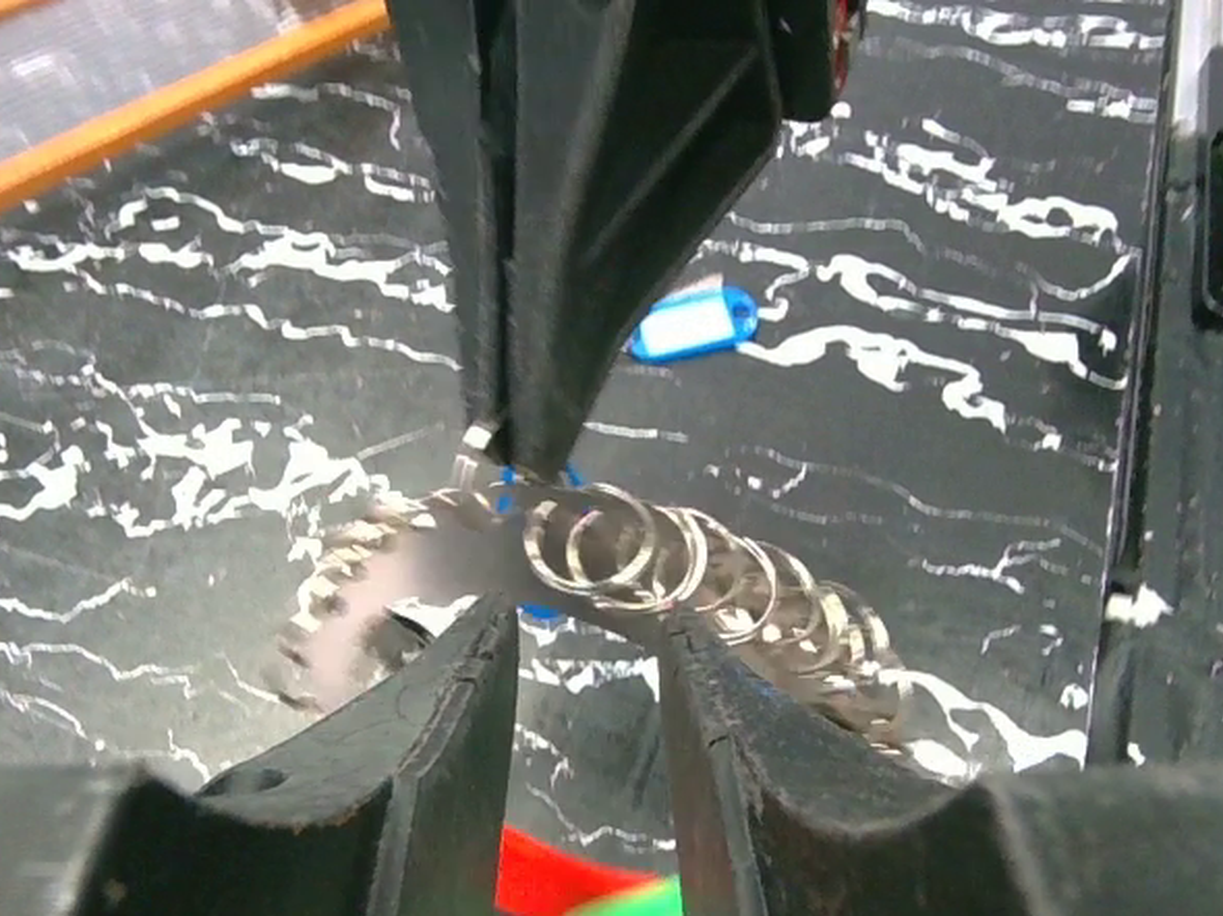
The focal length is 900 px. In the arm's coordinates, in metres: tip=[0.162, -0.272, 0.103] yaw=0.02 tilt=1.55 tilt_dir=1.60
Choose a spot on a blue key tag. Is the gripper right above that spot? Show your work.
Blue key tag: pixel (703, 322)
Spot straight below the gripper: (601, 807)
Gap right in the picture ≈ 0.035 m
Gap up in the picture ≈ 0.168 m
Picture right, in the arm's axes = (cos(yaw), sin(yaw)) = (cos(0.02), sin(0.02)) = (1.000, 0.020)
Picture up, in the arm's axes = (-sin(yaw), cos(yaw)) = (-0.020, 1.000)
Move = gap right × picture right + gap up × picture up = 0.035 × (1.000, 0.020) + 0.168 × (-0.020, 1.000) = (0.032, 0.169) m
Goal = tip + move = (0.162, -0.272) + (0.032, 0.169) = (0.194, -0.103) m
Length of the move = √(0.032² + 0.169²) = 0.172 m
Lined up (within 0.02 m)? 0.172 ≥ 0.02, so no
